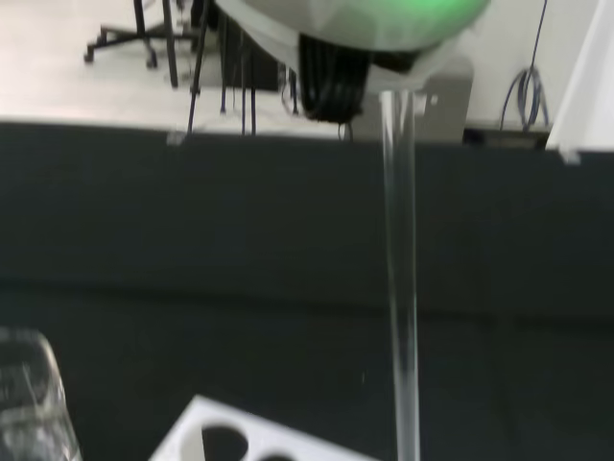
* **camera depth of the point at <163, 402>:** 15.8 inches.
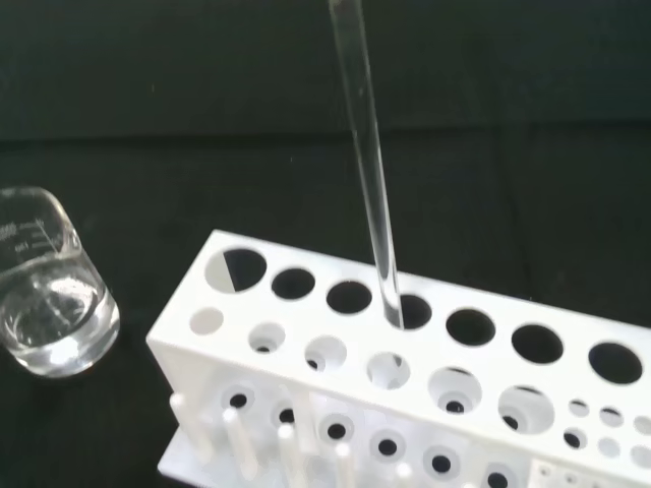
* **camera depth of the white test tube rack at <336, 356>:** 11.6 inches.
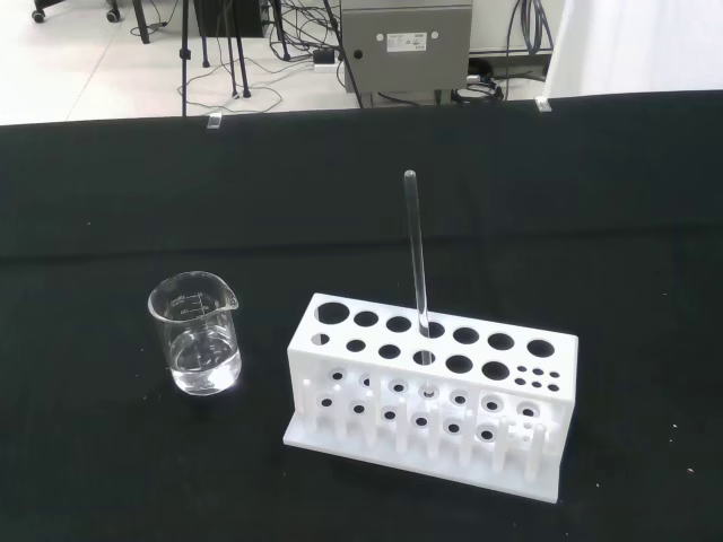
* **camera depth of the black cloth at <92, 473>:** 22.9 inches.
